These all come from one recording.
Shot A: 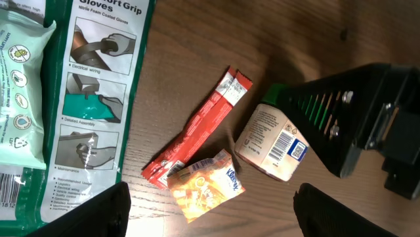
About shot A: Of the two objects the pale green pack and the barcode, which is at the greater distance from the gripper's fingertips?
pale green pack

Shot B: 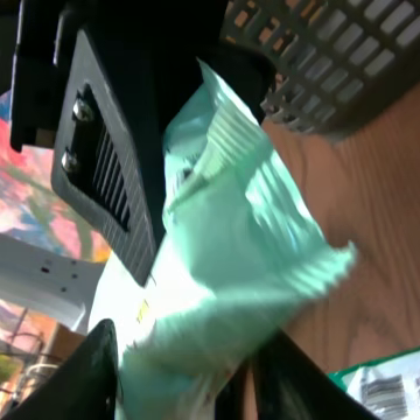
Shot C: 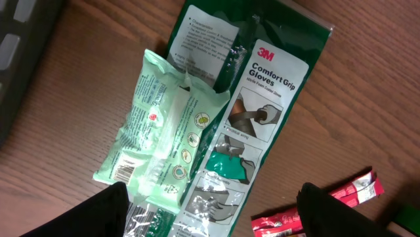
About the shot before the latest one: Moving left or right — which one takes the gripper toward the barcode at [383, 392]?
right

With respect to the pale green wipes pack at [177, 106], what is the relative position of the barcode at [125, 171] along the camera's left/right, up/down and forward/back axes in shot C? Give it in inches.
left 1.9 / down 2.2 / forward 0.4

